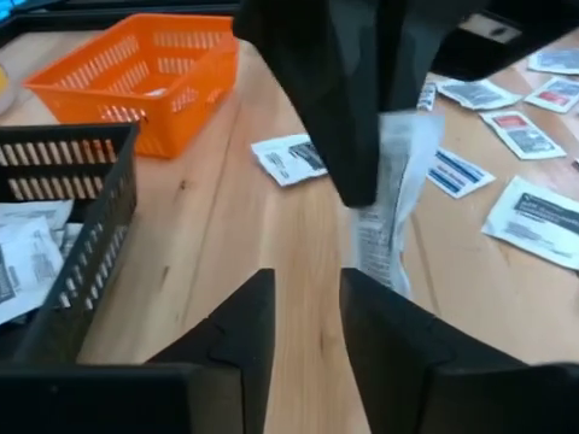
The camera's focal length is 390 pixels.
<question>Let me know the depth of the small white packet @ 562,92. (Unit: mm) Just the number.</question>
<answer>332</answer>
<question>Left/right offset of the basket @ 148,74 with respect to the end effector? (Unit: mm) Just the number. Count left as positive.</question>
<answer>135</answer>
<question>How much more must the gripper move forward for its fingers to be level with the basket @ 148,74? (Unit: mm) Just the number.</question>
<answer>314</answer>
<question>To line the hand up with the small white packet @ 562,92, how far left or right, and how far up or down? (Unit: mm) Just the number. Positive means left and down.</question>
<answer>(-237, -46)</answer>
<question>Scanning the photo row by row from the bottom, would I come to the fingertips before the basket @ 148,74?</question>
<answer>yes</answer>
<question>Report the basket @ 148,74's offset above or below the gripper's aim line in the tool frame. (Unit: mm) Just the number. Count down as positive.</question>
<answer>-60</answer>
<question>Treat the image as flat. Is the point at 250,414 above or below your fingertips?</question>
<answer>below</answer>
